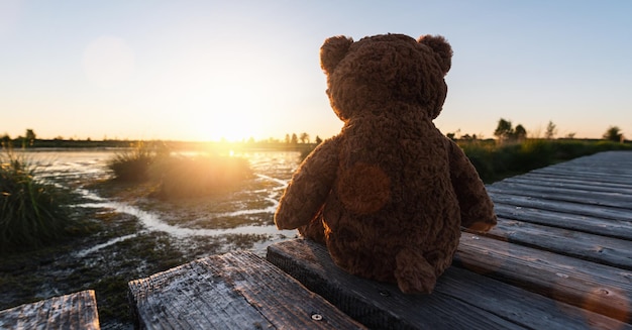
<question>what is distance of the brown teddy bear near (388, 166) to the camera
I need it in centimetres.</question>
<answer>about 44 centimetres</answer>
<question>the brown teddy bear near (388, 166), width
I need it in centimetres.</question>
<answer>about 24 centimetres</answer>
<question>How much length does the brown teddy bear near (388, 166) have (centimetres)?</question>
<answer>about 35 centimetres</answer>
